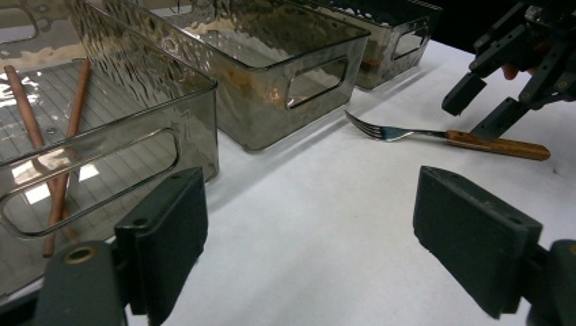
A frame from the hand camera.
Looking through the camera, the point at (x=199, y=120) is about 7.1 in away.
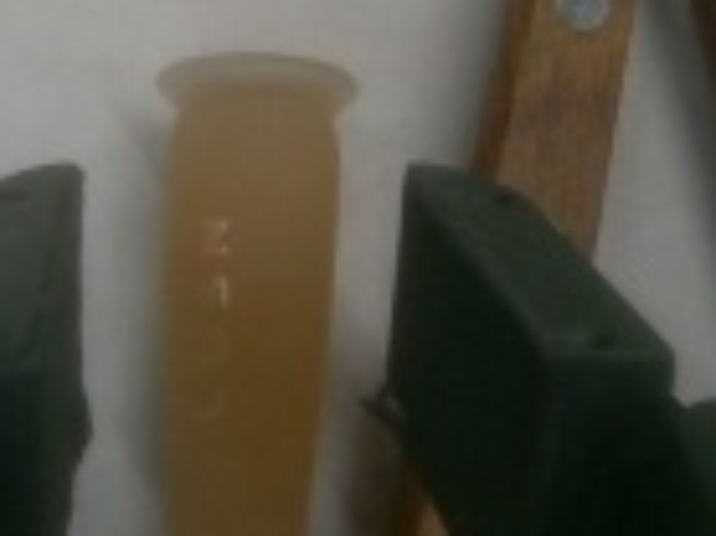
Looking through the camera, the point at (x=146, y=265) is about 4.9 in away.
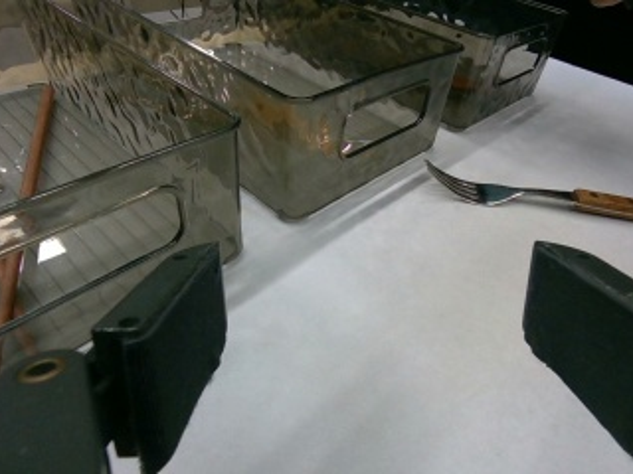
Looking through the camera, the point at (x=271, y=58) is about 16.8 in away.
